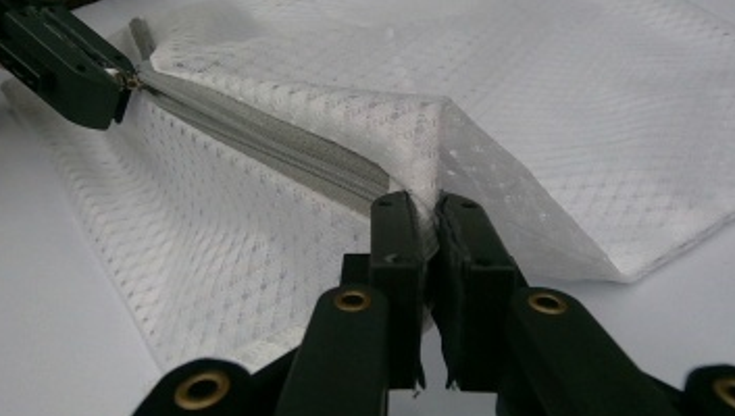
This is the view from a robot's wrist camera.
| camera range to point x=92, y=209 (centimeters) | 18.6 |
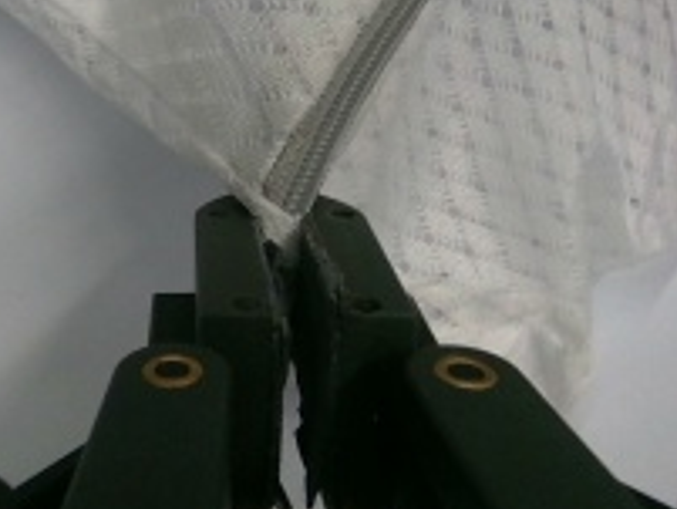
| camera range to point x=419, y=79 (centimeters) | 15.1 |
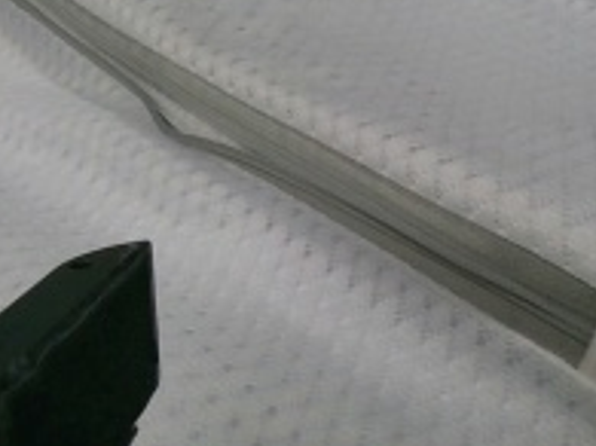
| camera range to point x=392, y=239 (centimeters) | 14.6 |
